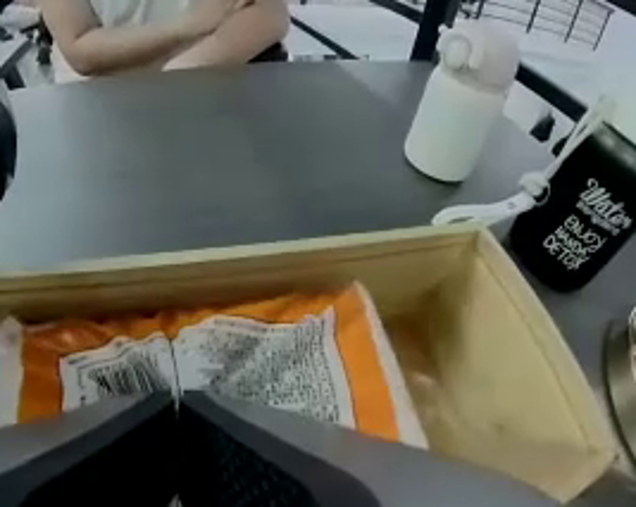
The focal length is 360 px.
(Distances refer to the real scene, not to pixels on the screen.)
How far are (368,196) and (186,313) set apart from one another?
0.684 ft

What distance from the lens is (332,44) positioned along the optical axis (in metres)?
0.986

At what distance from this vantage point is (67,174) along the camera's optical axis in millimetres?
245

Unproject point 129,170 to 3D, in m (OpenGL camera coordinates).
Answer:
(-0.152, 0.070, -0.265)

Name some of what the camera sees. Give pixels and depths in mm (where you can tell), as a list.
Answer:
- orange tissue pack [241, 351]: 130 mm
- holder [520, 351]

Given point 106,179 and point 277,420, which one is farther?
point 106,179

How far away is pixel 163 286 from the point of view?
12.7cm

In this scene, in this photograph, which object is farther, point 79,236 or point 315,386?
point 79,236

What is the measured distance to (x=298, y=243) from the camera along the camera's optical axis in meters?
0.144

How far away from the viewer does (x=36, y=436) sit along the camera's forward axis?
2.47 inches

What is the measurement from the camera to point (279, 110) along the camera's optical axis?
1.242 feet

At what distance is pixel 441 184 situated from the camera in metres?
0.347

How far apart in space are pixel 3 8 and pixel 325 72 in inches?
138.38

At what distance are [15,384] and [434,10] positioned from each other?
849 millimetres

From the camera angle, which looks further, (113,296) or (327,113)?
(327,113)

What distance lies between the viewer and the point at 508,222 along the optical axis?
1.063ft

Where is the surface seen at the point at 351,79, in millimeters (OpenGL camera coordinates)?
(55, 231, -476)

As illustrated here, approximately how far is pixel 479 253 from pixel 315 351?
0.094 meters
